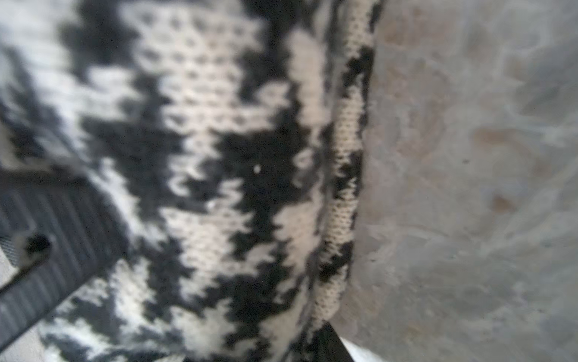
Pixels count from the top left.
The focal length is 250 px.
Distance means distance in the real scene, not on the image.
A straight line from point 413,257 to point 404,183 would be 1 in long.
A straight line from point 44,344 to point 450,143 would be 5 in long.
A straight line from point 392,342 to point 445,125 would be 3 in long.
